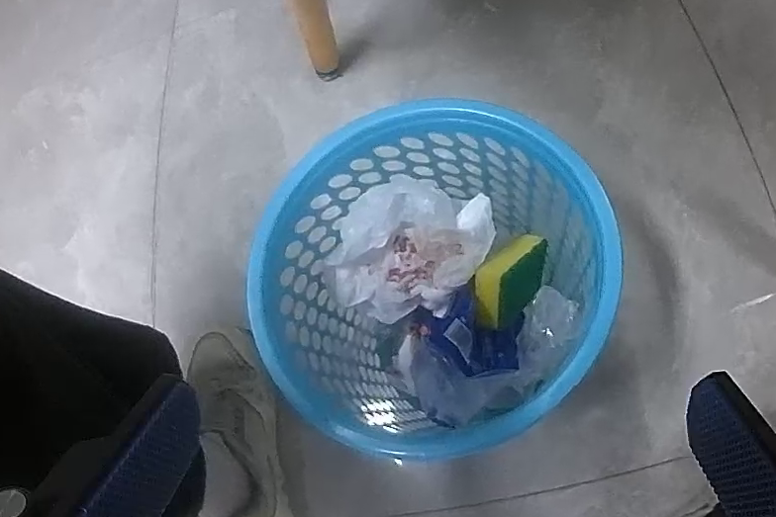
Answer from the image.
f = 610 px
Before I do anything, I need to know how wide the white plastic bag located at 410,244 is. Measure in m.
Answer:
0.121 metres.
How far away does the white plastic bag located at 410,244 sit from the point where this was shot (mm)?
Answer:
497 millimetres.
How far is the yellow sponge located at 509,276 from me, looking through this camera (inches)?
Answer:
20.0 inches.
